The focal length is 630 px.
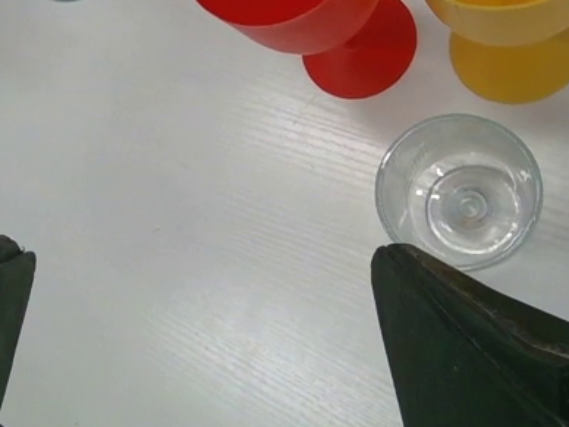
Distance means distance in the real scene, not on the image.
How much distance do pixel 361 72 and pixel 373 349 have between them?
17.3 cm

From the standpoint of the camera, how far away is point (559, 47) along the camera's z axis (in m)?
0.372

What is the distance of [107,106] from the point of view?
0.476m

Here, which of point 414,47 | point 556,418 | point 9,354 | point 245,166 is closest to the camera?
point 556,418

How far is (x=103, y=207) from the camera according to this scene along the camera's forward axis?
470 mm

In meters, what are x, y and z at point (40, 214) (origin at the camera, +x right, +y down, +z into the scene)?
(-0.196, 0.001, 0.490)

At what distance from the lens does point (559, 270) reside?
36.8 centimetres

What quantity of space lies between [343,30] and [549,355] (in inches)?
8.85

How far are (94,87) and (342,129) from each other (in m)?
0.203

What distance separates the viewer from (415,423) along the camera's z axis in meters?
0.125

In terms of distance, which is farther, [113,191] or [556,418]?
[113,191]

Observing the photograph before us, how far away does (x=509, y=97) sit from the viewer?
38.1 cm

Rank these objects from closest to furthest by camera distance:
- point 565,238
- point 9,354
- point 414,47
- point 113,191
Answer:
point 9,354, point 565,238, point 414,47, point 113,191

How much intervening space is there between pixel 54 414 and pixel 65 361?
4.1 cm

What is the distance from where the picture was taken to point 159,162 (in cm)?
45.6

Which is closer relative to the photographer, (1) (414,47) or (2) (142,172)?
(1) (414,47)

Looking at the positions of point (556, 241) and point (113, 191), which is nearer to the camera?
point (556, 241)

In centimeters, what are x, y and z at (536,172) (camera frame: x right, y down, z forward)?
(10.1, -1.7, 26.8)

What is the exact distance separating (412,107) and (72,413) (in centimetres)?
32.7

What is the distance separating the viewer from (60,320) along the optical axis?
1.561ft

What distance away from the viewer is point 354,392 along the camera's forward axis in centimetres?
40.0

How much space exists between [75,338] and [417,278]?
400mm

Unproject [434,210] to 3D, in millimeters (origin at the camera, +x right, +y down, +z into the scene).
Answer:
(87, -2, 385)
